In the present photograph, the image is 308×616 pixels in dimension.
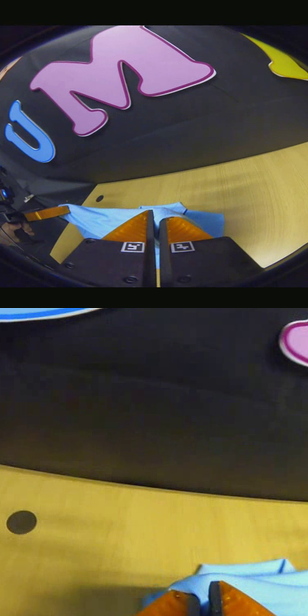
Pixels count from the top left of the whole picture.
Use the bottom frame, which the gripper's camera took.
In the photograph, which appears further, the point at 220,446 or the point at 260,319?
the point at 220,446

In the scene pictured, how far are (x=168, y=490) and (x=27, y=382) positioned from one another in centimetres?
32.0

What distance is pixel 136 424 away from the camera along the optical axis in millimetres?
350

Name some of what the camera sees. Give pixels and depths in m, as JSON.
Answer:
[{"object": "yellow wooden table", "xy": [54, 575], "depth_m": 0.322}]

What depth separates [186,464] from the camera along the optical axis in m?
0.414

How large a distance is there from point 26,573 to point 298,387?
0.458 meters

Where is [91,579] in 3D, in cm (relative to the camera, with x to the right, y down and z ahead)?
(-9.5, 18.0, 32.6)

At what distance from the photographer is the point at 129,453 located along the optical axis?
403 mm

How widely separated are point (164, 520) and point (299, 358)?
0.344m

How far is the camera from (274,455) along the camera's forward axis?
14.69 inches

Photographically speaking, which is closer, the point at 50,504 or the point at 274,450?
the point at 274,450

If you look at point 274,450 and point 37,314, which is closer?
point 37,314

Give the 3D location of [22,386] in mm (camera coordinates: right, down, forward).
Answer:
(-177, -110, 302)

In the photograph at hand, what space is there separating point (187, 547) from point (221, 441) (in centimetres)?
19.3

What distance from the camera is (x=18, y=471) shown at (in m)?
0.492

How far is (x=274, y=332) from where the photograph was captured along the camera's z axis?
0.718 ft

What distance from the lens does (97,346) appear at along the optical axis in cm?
25.4

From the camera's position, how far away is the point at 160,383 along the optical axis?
0.291 m
